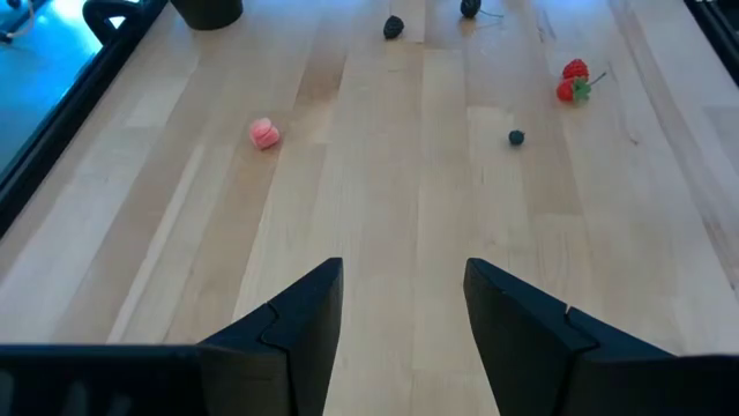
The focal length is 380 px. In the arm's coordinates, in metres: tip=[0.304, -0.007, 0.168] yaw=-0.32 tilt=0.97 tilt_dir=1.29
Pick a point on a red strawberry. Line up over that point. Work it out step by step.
Red strawberry: pixel (575, 69)
Spot straight below the gripper: (403, 390)
Error right in the image ≈ 0.194 m
Error up in the image ≈ 0.300 m
Image right, in the arm's axes = (cos(yaw), sin(yaw)) = (cos(-0.32), sin(-0.32)) = (0.949, -0.315)
Image up, in the arm's axes = (-sin(yaw), cos(yaw)) = (0.315, 0.949)
Move = error right × image right + error up × image up = 0.194 × (0.949, -0.315) + 0.300 × (0.315, 0.949) = (0.279, 0.224) m
New position = tip + move = (0.304, -0.007) + (0.279, 0.224) = (0.583, 0.217) m
Distance to move = √(0.279² + 0.224²) = 0.358 m
Lined up to begin with (within 0.02 m)? 0.358 ≥ 0.02, so no
